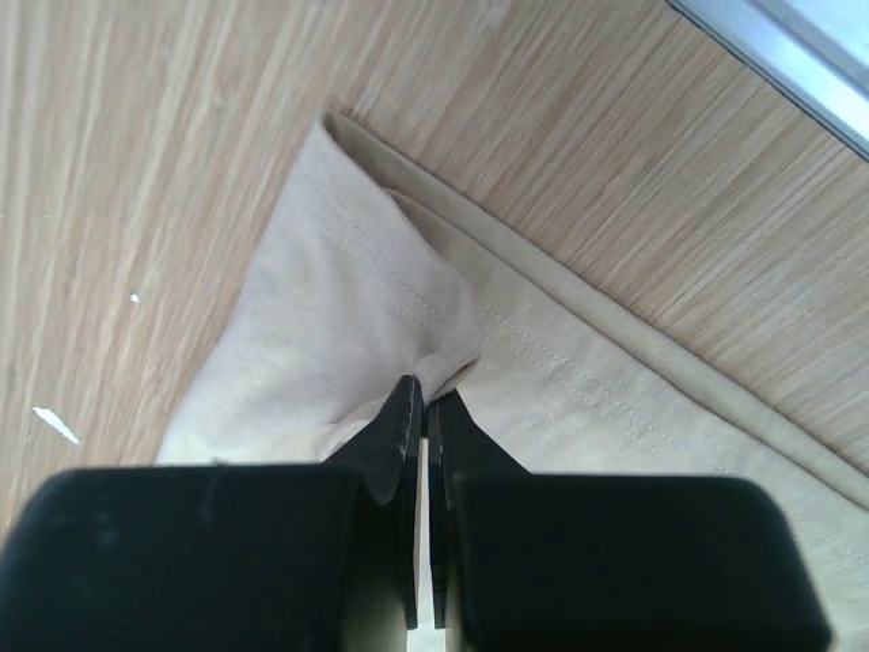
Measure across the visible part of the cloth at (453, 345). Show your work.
Real size ≈ 18.9 cm
Edges: (243, 288), (824, 447)
Size in the image = √((824 - 243)² + (447 - 288)²) = 602 px
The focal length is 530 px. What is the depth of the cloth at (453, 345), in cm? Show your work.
Depth = focal length × real size / size in the image = 530 × 18.9 / 602 = 16.6 cm
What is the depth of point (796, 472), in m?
0.155
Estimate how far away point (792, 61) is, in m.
0.114
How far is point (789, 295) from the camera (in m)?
0.135
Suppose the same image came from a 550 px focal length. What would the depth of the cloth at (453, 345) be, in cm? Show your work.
Depth = focal length × real size / size in the image = 550 × 18.9 / 602 = 17.3 cm
